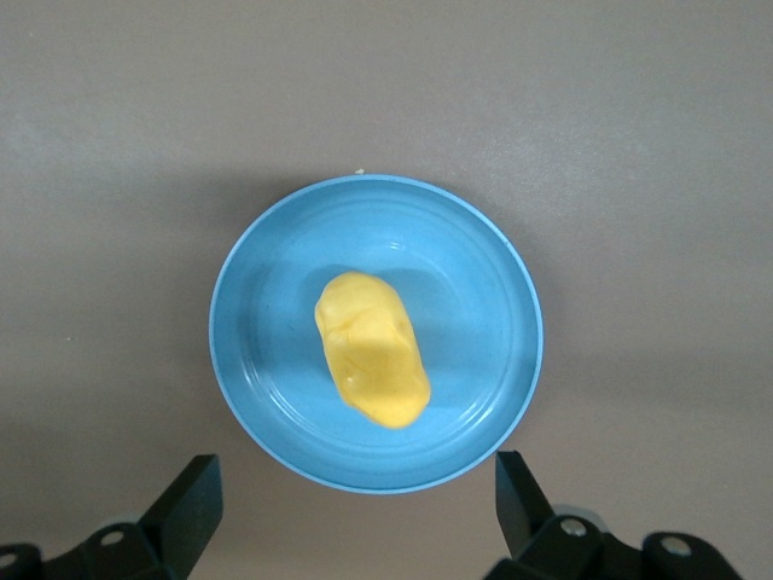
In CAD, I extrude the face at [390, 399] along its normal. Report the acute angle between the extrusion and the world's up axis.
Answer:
11 degrees
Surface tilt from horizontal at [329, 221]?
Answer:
18 degrees
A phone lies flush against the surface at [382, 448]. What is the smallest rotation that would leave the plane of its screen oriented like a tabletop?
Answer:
16 degrees
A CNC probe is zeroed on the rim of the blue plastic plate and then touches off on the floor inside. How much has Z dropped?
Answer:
2.0 centimetres
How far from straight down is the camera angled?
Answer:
13 degrees
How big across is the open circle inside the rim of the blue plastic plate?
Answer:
18.9 centimetres
